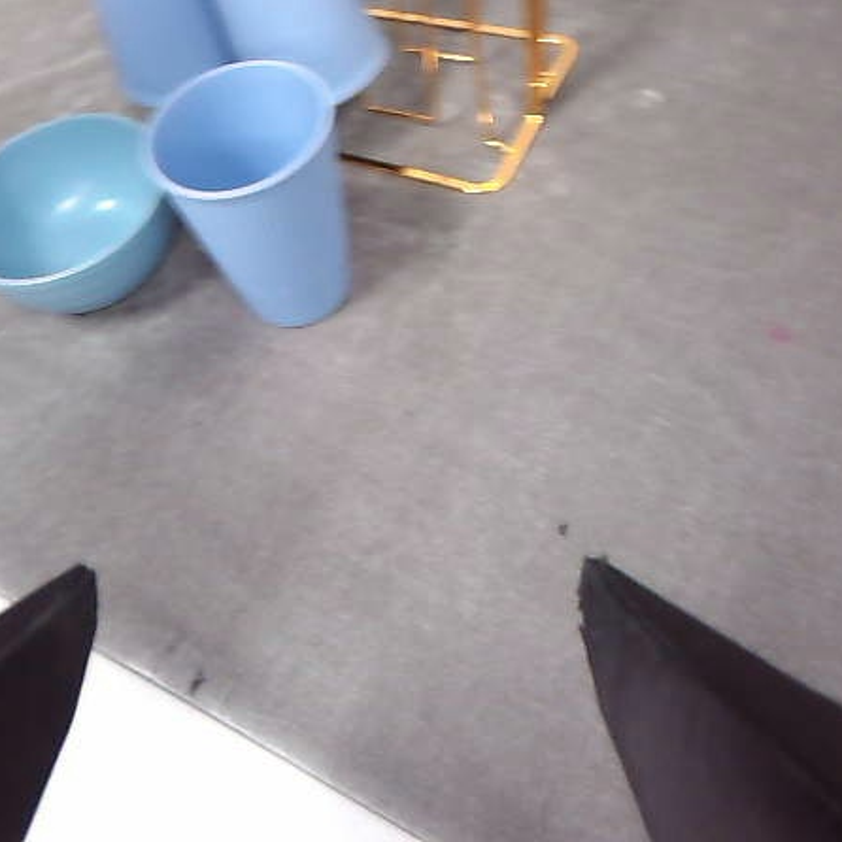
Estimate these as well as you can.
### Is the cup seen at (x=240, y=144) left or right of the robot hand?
Left.

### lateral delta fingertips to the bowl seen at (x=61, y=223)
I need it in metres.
Left by 0.158 metres.

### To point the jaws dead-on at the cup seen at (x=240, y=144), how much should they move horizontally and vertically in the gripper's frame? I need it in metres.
Left by 0.045 metres; up by 0.034 metres.

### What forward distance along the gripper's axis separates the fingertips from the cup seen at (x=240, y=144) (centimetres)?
Around 30.5 centimetres.

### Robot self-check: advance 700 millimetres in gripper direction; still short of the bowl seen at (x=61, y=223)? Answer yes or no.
No.

